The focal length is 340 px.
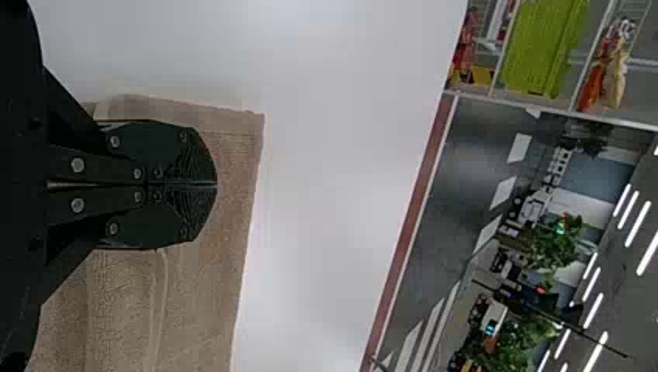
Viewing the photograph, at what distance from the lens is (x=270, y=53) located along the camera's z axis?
0.256m

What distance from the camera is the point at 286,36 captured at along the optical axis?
0.860ft

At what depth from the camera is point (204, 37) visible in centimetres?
21.3

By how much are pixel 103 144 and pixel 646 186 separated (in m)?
12.135

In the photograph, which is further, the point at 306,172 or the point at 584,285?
the point at 584,285

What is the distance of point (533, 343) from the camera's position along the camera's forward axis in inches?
377.34

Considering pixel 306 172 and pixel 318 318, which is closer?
pixel 306 172

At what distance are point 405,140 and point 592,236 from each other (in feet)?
42.620

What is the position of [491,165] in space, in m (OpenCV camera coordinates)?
(2.455, -0.297, 5.076)

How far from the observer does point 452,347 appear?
7913 millimetres

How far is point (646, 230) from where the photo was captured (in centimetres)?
749.6

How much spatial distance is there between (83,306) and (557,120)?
12.150m

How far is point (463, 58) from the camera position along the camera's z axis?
57.02 inches

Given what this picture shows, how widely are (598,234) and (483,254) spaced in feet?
20.061

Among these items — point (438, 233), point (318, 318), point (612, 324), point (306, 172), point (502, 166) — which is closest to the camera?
point (306, 172)

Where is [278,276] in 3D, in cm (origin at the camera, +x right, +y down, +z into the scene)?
(-5.5, 10.0, 36.4)

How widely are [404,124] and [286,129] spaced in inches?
8.87

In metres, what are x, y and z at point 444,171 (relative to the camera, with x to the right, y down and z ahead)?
(1.183, -0.137, 3.443)

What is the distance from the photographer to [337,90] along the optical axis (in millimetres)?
333

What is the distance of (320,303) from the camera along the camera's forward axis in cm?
45.7

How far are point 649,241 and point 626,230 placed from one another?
208.7cm

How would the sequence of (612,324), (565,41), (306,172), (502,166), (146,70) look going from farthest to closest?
(612,324) → (502,166) → (565,41) → (306,172) → (146,70)

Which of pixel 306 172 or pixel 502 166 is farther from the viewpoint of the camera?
pixel 502 166
